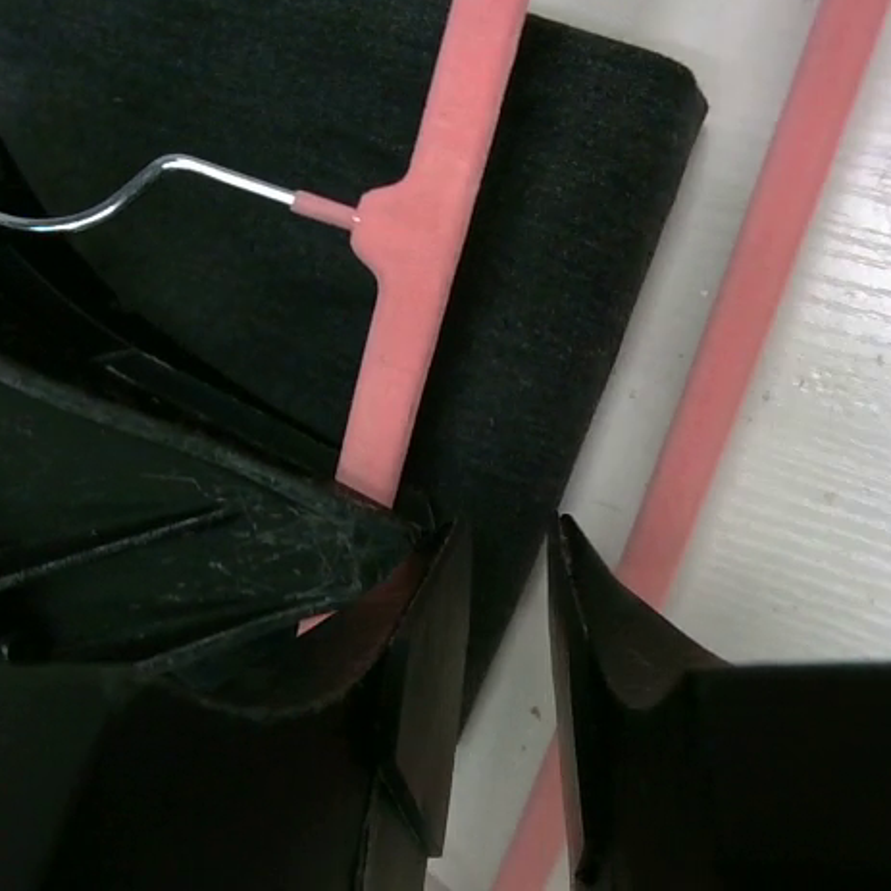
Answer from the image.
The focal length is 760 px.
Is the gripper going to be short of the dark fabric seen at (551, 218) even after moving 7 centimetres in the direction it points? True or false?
false
